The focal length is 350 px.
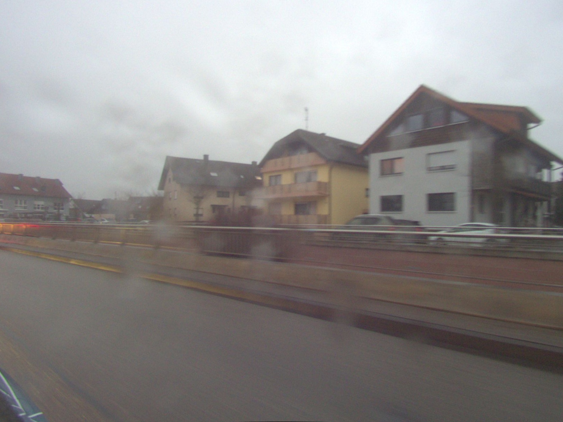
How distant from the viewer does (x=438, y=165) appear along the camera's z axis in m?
23.7

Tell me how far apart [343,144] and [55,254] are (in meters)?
30.3

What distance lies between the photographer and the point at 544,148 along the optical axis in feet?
83.0

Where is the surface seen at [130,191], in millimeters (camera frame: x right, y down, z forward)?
(-15267, -1963, 35702)

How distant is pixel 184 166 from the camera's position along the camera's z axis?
55777 mm

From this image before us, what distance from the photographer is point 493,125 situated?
20.7m

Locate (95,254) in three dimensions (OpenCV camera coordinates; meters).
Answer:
(-6.28, 1.42, 11.96)

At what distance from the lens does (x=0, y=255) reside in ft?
46.6

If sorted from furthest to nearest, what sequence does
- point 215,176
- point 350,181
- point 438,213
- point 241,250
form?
point 215,176, point 350,181, point 438,213, point 241,250

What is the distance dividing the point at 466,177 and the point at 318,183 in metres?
11.5

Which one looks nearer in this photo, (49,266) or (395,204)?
(49,266)

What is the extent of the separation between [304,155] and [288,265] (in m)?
23.7

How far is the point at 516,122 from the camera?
24100 mm

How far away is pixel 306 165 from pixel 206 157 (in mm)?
30550

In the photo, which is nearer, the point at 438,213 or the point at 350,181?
the point at 438,213

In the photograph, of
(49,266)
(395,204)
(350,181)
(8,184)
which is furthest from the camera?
(8,184)

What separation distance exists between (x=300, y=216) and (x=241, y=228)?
2371 centimetres

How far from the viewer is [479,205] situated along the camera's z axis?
75.0 ft

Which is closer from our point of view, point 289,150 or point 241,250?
point 241,250

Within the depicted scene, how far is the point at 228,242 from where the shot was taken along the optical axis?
828 cm

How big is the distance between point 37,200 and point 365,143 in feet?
267

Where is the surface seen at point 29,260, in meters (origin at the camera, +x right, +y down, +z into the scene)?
(-8.80, 1.69, 12.34)

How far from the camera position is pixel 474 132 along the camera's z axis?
71.7ft
